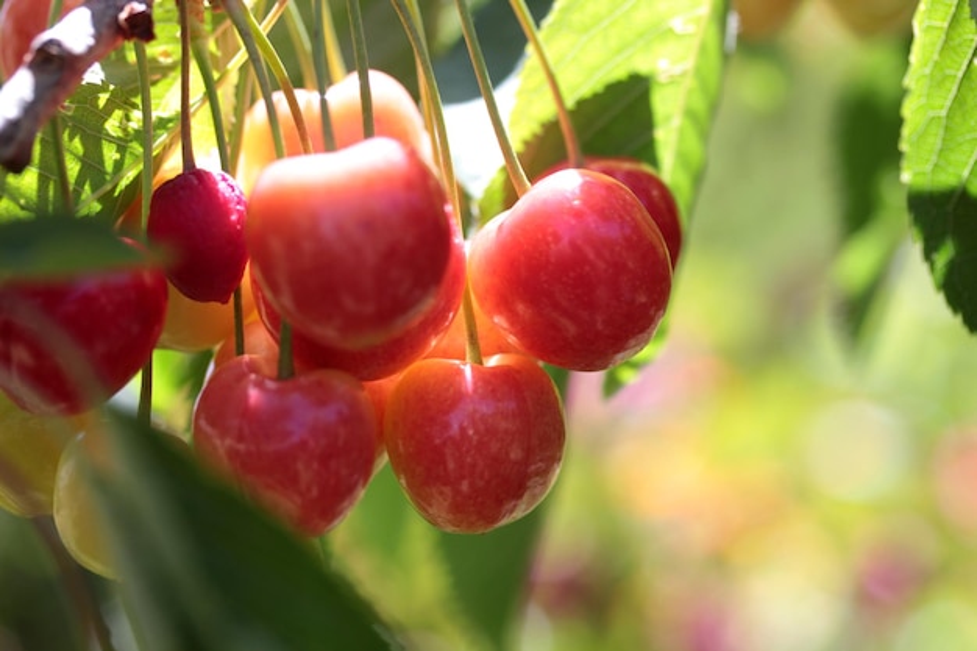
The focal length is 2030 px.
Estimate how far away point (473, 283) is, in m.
0.246
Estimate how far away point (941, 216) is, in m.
0.287
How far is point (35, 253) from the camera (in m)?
0.192
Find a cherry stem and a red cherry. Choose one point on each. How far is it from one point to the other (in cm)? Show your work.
Cherry stem: pixel (213, 100), depth ≈ 24.3 cm
Red cherry: pixel (350, 241), depth ≈ 21.1 cm
Difference across the image ≈ 2.6 cm
Depth difference = 24.3 − 21.1 = 3.2 cm
Straight-line distance = √(difference across the image² + depth difference²) = √(2.6² + 3.2²) = 4.1 cm
